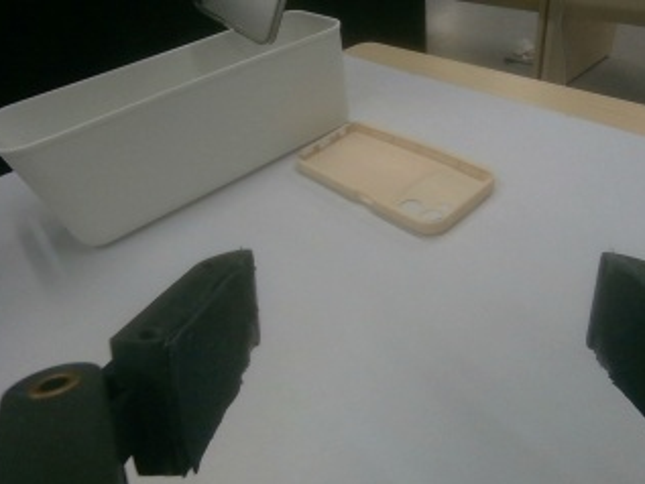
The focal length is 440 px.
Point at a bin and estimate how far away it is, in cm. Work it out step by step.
Pixel: (178, 123)
Opposite edges: (26, 184), (344, 76)
Size in the image = sqrt((344 - 26)^2 + (184 - 76)^2) = 336 px
True size ≈ 26.2 cm
Distance from the camera = focal length * true size / size in the image = 440 * 26.2 / 336 = 34.3 cm
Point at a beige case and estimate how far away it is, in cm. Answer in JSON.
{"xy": [395, 177], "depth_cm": 36.9}
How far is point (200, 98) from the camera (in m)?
0.335
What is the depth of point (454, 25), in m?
2.651
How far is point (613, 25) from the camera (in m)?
2.005
